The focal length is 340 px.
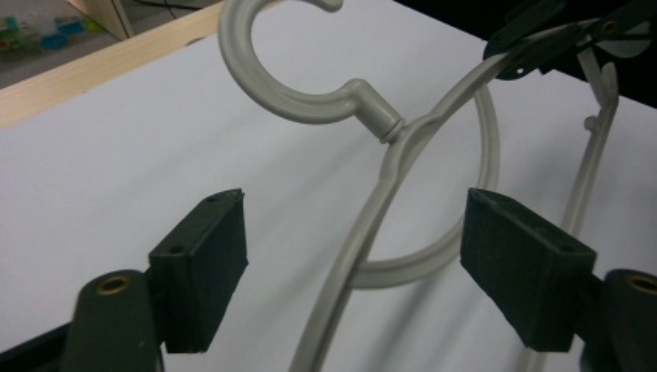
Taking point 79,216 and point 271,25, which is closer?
point 79,216

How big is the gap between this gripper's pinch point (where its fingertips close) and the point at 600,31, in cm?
14.0

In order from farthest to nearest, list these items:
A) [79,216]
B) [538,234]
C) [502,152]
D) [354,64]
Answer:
[354,64] > [502,152] > [79,216] > [538,234]

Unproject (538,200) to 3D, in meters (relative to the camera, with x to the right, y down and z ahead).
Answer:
(0.178, 0.013, 0.279)

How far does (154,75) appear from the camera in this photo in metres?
0.353

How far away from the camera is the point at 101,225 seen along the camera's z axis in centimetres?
24.6

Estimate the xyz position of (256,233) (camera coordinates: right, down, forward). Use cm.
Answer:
(-5.2, 3.6, 25.0)

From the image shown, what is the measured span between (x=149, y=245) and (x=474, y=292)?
0.233 m

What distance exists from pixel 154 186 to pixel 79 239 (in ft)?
0.203

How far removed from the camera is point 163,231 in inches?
9.70

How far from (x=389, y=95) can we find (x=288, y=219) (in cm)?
18.0

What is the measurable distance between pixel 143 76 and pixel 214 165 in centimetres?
15.2

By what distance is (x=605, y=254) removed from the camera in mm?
252

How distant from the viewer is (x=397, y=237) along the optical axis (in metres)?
0.255

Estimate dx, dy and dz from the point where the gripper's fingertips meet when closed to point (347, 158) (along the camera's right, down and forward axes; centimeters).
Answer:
(0.8, -3.0, 18.6)

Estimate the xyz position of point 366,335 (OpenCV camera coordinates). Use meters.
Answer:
(0.025, 0.095, 0.212)

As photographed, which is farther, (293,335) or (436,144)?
(436,144)

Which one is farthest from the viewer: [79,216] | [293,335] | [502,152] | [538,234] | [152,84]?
[152,84]

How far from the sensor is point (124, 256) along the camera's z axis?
23.3 centimetres

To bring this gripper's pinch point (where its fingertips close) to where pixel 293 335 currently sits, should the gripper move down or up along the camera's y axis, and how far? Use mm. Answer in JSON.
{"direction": "down", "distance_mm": 87}

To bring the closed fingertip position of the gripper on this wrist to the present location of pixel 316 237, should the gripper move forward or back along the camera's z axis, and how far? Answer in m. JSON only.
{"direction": "forward", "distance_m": 0.138}

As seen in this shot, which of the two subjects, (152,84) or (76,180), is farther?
(152,84)

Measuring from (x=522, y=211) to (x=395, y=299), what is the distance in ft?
0.522

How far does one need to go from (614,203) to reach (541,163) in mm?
63

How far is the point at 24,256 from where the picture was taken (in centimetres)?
22.9

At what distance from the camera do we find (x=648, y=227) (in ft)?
0.882

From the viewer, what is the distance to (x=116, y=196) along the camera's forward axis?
26.3cm
